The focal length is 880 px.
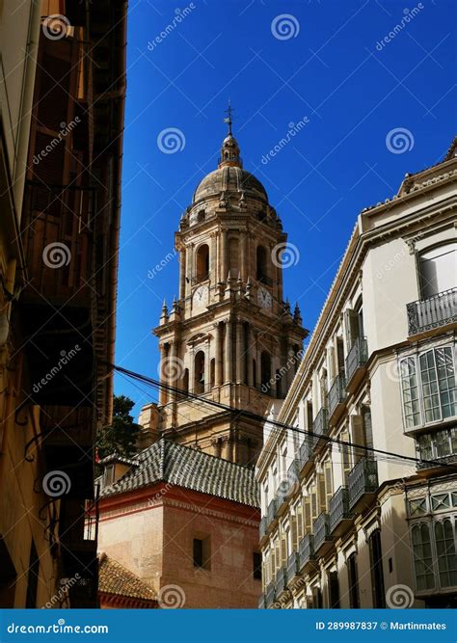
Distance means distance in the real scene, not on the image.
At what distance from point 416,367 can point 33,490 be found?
35.2ft

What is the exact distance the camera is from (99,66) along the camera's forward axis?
15336 millimetres

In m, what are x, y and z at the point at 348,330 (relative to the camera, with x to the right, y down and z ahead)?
(3.25, 0.23, 23.92)

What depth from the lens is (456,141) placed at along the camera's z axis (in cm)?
2348

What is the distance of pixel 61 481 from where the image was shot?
13492mm

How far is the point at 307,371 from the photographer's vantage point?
2959cm

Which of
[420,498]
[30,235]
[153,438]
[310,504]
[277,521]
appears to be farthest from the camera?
[153,438]

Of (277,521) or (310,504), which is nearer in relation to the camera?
(310,504)

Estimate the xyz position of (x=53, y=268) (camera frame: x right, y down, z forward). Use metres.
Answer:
(-2.08, -0.63, 10.52)

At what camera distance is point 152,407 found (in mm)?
58656

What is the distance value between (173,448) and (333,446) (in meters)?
18.6

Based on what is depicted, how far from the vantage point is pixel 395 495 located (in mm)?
19328

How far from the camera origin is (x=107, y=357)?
1970cm

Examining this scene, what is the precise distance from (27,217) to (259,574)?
30737mm

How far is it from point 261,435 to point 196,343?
27.3ft

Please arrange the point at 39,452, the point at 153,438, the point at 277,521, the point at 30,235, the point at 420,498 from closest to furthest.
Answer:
the point at 30,235
the point at 39,452
the point at 420,498
the point at 277,521
the point at 153,438

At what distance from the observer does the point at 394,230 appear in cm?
2230

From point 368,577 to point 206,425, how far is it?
117ft

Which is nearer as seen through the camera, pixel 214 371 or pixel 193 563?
pixel 193 563

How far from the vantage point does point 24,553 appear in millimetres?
10984

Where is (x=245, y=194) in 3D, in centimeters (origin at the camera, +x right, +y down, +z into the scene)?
(125, -942, 6550)

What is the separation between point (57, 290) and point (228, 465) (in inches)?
1395

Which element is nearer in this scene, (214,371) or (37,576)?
(37,576)
